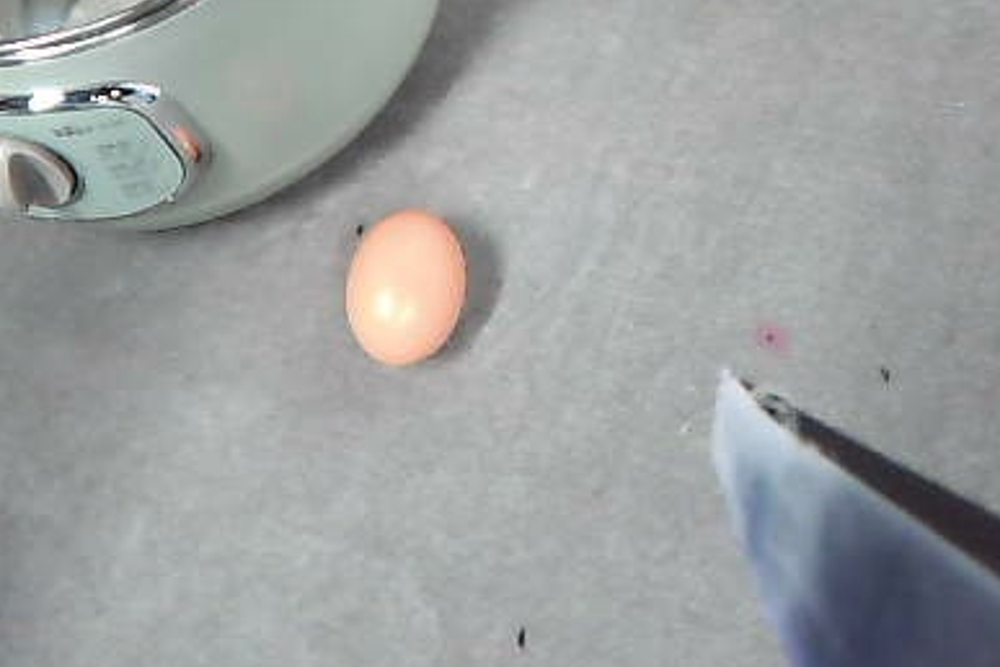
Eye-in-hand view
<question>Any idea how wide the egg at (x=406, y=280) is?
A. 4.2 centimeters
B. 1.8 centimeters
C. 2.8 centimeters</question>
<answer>A.</answer>
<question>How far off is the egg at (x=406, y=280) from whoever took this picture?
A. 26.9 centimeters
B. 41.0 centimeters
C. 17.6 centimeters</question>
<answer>B.</answer>
